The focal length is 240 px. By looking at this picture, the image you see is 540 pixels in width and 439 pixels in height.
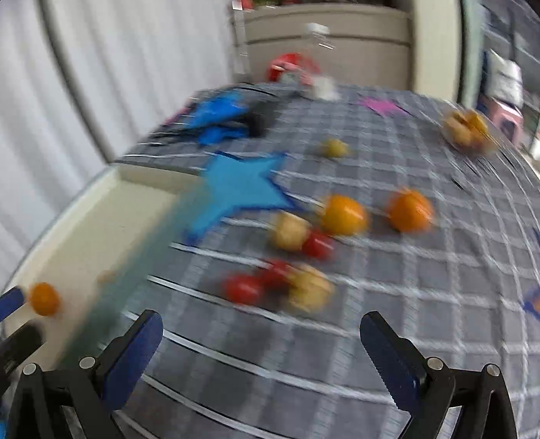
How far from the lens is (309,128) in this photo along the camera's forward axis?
337 millimetres

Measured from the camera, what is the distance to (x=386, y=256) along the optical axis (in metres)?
0.17

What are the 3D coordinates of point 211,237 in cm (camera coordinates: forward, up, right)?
(21.1, -1.6, -5.3)

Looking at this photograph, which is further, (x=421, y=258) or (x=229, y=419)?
(x=421, y=258)

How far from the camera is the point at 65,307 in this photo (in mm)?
168

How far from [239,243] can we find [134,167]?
8.35 inches

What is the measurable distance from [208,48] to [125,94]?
2.556 ft

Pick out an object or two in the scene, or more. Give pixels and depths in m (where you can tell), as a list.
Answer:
- clear bottle [317, 57]
- lone yellow fruit [335, 147]: 0.257 m
- tray [76, 234]: 0.251 m

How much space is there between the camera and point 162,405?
0.363 ft

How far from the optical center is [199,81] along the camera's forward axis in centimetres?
117.0

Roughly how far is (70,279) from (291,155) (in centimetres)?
30.6

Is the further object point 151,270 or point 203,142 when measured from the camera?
point 203,142

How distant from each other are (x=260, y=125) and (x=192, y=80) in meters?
1.11

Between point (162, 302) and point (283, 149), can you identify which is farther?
point (283, 149)

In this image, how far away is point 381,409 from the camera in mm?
95

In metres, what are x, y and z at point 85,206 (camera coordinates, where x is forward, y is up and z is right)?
(0.281, 0.027, -0.278)

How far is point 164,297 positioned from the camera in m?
0.17

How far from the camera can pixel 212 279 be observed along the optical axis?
0.588ft
